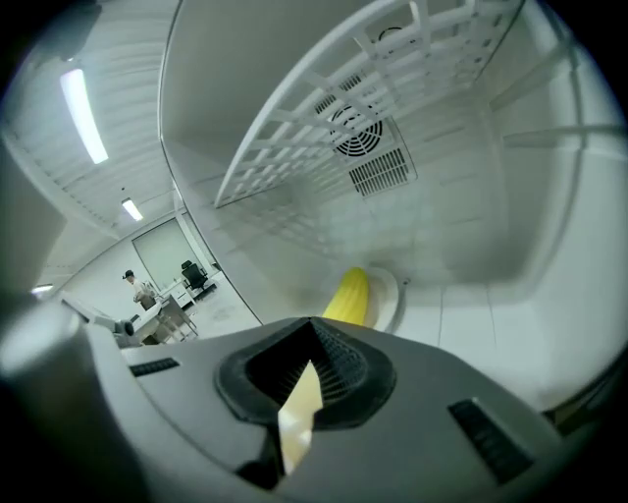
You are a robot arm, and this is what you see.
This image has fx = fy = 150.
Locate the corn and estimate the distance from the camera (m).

(349, 296), 0.196 m

